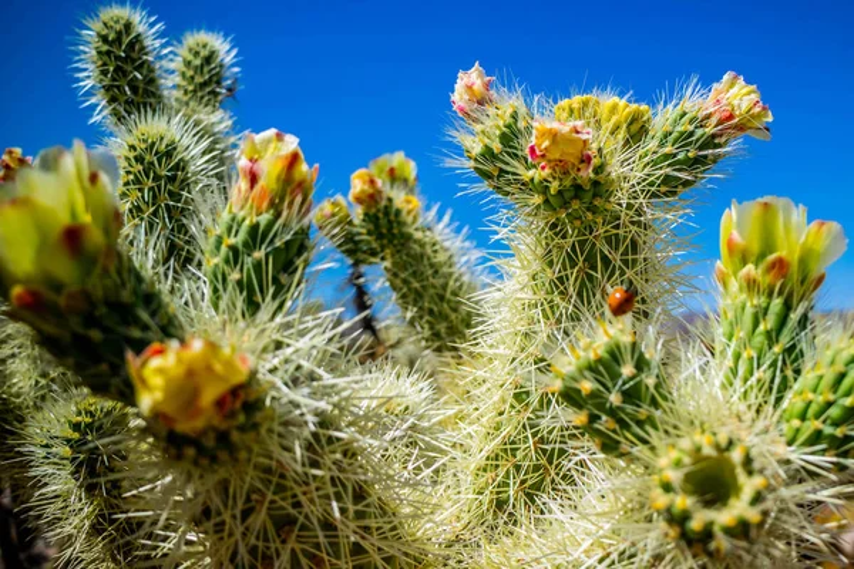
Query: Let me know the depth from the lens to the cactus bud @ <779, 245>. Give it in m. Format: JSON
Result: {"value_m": 0.319}
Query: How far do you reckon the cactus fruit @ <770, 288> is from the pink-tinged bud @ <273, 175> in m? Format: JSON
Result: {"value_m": 0.162}
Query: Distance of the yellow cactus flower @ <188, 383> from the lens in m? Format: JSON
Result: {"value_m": 0.252}
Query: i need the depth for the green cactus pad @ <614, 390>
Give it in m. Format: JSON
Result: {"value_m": 0.293}
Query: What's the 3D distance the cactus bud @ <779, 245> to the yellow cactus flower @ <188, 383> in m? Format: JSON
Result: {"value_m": 0.190}
